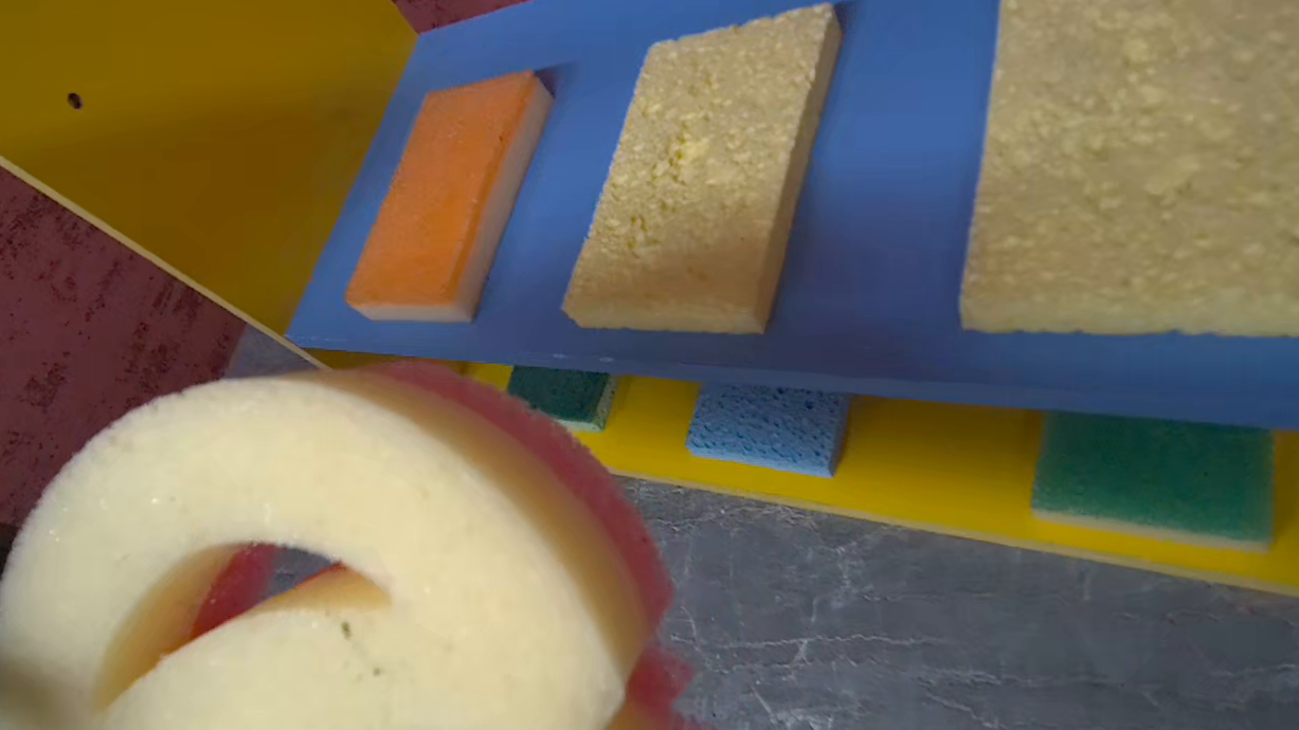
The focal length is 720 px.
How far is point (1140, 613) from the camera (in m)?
0.27
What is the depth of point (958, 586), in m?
0.31
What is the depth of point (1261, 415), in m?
0.17
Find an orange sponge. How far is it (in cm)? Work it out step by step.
Position in the image: (447, 194)
Edge pixels: (404, 320), (493, 80)
Apparent span = sqrt((493 - 404)^2 + (320 - 80)^2) = 256 px
Actual span: about 11.8 cm
Depth = focal length * actual span / apparent span = 720 * 11.8 / 256 = 33.2 cm
